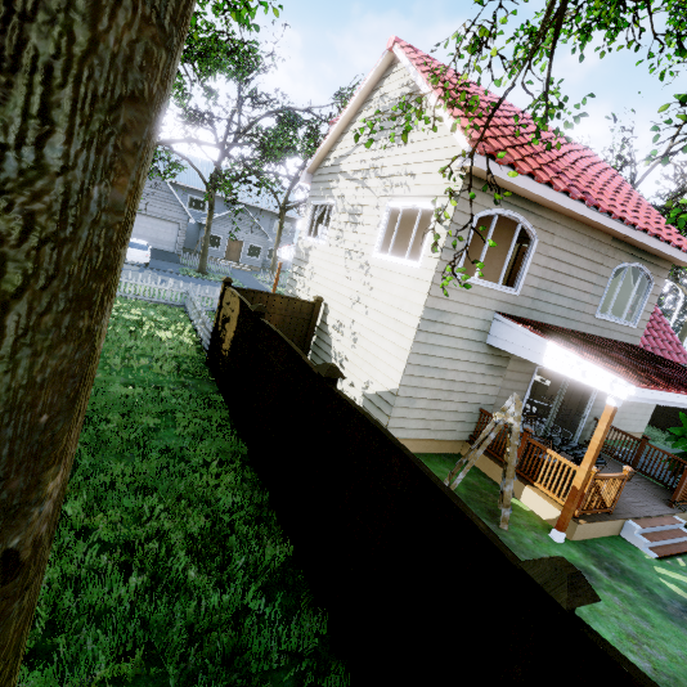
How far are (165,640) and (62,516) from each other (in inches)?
85.2

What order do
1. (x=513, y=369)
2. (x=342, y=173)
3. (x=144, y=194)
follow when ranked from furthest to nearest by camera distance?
(x=144, y=194)
(x=342, y=173)
(x=513, y=369)

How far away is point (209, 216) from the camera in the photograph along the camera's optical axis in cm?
2853

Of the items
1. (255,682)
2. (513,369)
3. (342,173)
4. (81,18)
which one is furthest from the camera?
(342,173)

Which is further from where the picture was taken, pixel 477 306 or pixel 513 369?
pixel 513 369

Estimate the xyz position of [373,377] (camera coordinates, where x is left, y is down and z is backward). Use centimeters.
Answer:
(-69, 78, -977)

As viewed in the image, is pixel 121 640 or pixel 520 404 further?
pixel 520 404

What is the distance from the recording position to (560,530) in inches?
308

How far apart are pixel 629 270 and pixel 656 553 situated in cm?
811

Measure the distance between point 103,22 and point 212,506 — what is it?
6.00m

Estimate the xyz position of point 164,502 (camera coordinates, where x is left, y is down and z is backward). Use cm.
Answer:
(250, 220, -568)

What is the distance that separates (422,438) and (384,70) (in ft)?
32.2

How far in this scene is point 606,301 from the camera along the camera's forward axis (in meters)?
13.3

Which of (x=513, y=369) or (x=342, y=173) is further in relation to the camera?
(x=342, y=173)

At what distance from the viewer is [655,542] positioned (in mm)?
8632

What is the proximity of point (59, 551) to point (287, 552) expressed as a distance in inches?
104

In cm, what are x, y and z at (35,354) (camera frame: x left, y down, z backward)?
(87, 3, -112)

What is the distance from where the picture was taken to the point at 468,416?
10.2 m

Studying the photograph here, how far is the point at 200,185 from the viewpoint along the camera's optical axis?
1519 inches

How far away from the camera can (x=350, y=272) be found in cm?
1140

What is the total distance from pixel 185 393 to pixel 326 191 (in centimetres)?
811

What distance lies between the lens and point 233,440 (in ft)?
25.3

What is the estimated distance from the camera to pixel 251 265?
133ft
